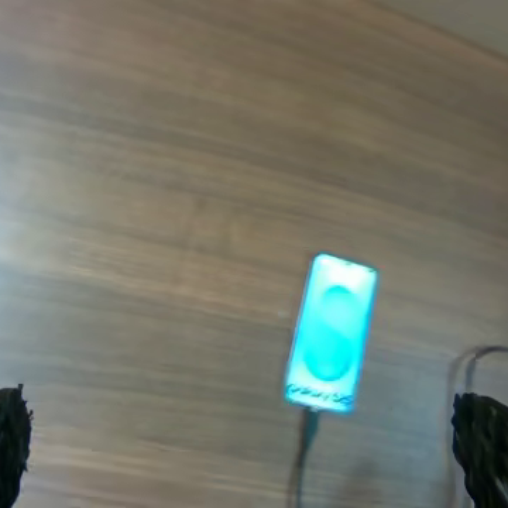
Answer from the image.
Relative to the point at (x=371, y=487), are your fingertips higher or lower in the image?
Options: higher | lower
higher
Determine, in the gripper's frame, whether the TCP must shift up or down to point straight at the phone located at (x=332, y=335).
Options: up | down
down
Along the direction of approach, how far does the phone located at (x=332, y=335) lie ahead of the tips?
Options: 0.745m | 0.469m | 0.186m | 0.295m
0.295m
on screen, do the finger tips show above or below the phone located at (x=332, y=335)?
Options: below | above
below
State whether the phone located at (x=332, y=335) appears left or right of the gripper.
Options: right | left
right
